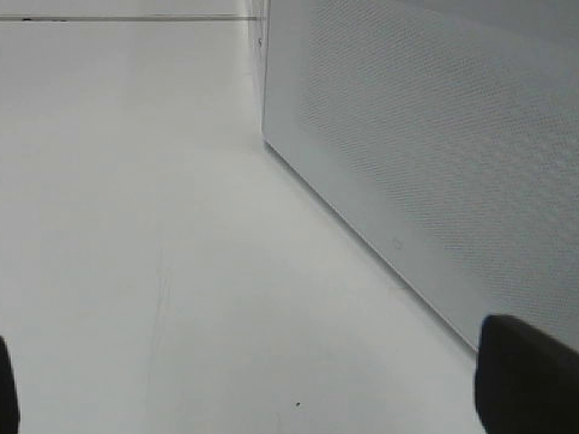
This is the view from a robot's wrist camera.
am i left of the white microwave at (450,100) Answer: Yes
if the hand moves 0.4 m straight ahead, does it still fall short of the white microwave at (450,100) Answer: No
